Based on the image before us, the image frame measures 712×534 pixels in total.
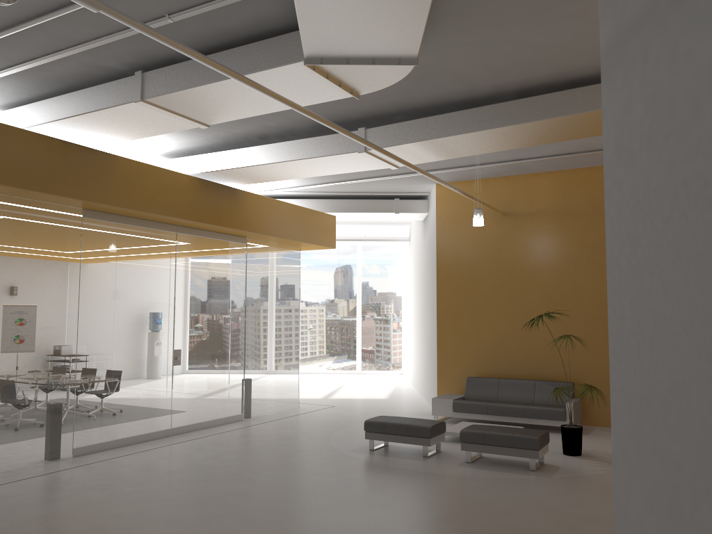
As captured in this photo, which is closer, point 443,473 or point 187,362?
point 443,473

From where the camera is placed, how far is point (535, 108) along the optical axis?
7015 millimetres

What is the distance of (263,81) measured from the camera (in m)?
5.95

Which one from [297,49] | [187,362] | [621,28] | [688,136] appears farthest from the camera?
[187,362]

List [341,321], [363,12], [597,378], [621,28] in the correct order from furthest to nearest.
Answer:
[341,321] > [597,378] > [363,12] > [621,28]

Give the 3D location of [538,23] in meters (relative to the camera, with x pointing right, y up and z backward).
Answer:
(1.66, 2.21, -5.60)

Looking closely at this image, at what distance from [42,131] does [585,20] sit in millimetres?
6308

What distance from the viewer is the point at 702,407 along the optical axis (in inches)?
116

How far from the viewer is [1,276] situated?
7322mm

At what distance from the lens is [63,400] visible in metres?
7.96

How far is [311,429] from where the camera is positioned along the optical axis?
33.3ft

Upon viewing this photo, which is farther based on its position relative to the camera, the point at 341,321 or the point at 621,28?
the point at 341,321

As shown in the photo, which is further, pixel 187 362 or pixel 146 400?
pixel 187 362

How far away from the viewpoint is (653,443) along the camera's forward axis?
343cm

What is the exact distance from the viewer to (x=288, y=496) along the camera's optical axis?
633cm

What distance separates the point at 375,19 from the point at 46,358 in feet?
19.4

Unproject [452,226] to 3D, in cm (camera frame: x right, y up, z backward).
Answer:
(188, 80, -1206)

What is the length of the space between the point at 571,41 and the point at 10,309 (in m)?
6.93

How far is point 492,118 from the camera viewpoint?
7255mm

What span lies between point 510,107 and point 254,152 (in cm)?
375

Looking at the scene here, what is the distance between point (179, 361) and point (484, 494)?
536cm

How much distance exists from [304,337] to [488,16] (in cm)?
1553

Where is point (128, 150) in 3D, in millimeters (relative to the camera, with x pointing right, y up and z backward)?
(-3664, 1874, -9922)
